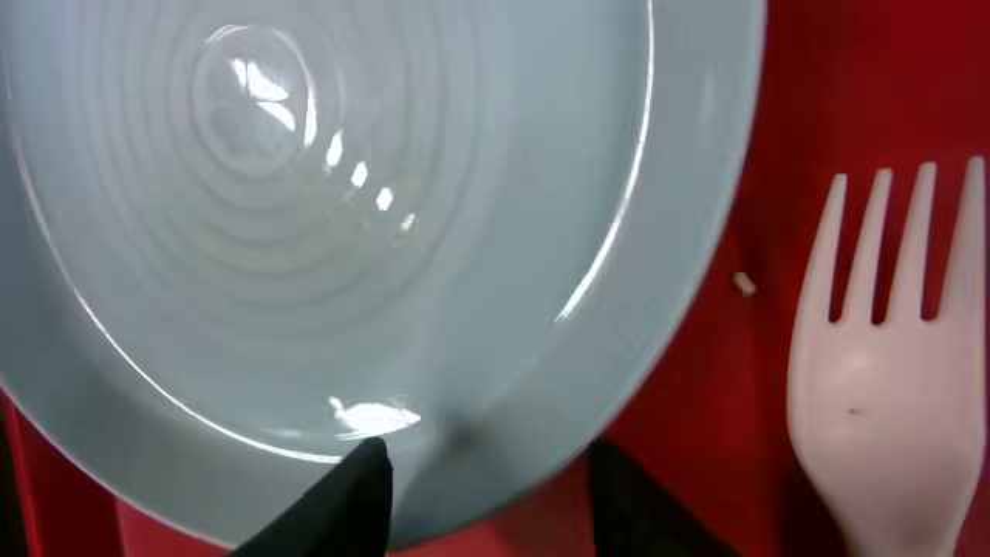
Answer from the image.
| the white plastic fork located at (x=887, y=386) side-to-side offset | 6 centimetres right |
